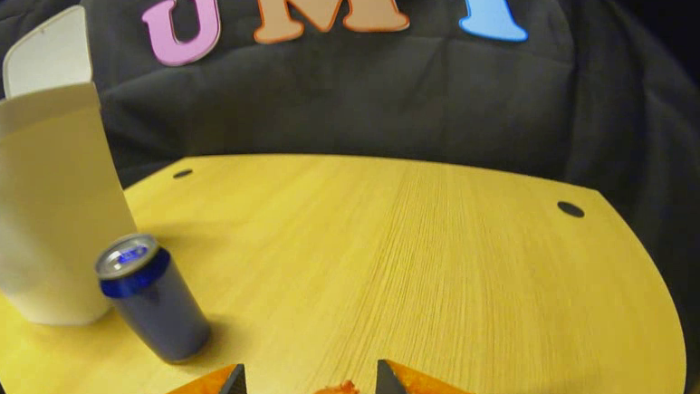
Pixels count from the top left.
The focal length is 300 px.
1. Let me know the depth of the wooden table at pixel column 419, row 259. Roughly is fine. Don't use digits.
thirty centimetres
2. Let me know the depth of the spot at column 371, row 47. Roughly is fine. Don't use digits.
sixty-two centimetres
3. Let me know the depth of the pop can at pixel column 154, row 300. Roughly is fine. Don't use digits.
fifteen centimetres
